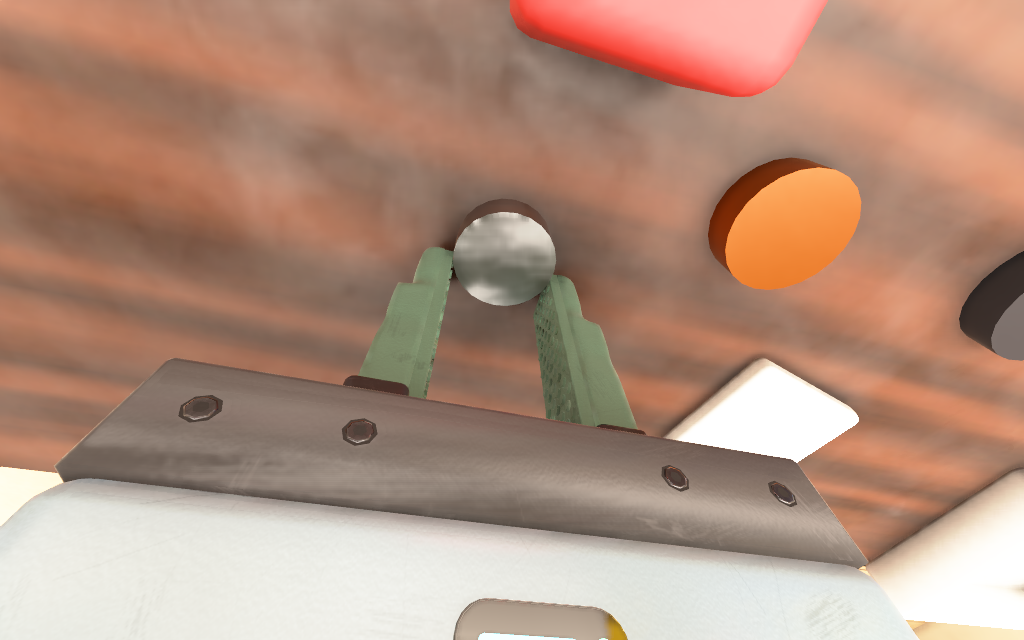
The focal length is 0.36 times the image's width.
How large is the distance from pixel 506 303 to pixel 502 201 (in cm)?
3.7

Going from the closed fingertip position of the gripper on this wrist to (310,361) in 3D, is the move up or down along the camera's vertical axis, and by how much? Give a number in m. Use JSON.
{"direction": "down", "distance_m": 0.032}

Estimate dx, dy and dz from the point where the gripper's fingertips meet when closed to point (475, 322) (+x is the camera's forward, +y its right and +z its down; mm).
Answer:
(19, -9, 15)

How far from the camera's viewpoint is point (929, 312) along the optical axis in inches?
6.89

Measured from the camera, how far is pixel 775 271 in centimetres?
14.5

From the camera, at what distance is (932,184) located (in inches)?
5.63

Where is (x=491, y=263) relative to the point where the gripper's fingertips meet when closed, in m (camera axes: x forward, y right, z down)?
(-0.012, -0.001, -0.006)

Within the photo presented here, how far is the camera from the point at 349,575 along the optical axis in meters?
0.042

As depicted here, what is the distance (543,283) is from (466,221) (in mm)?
35

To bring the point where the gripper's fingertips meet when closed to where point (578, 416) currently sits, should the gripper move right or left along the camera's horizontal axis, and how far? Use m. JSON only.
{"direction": "right", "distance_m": 0.021}

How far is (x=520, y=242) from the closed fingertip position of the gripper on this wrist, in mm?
23

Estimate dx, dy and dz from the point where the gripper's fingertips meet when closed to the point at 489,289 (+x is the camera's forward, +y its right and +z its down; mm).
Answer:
(-6, -2, 2)

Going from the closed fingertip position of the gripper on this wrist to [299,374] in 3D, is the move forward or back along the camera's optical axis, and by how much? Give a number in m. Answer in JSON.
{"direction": "forward", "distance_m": 0.033}

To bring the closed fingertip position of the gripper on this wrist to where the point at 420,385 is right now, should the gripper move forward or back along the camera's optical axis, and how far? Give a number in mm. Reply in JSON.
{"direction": "back", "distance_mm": 66}

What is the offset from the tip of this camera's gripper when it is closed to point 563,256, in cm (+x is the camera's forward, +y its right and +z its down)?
(0.3, 2.6, -1.1)

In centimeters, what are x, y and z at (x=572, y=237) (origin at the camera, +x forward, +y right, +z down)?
(15.1, 2.3, -3.1)

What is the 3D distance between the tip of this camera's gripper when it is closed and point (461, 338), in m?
0.036

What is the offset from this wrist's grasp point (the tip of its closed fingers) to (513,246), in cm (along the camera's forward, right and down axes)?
(-1.6, 0.7, -1.2)

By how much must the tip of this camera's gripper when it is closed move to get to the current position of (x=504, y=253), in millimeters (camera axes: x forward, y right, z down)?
(-14, 4, -10)

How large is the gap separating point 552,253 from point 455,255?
0.034 m
